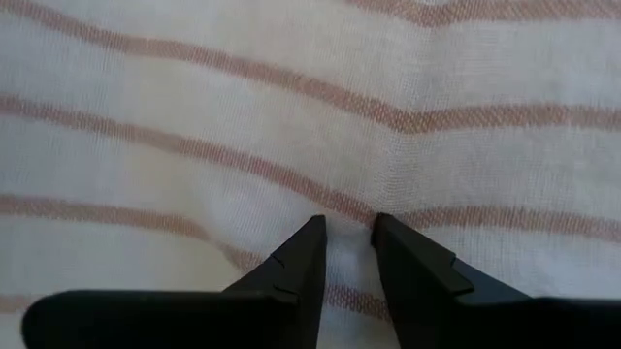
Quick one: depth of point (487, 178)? Point (487, 178) lies at roughly 9.8 cm from the camera.
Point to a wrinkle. (393, 120)
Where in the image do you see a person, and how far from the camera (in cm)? No person in view, so I can't say.
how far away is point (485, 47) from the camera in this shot The range from the camera to point (485, 47) is 9.5 cm.
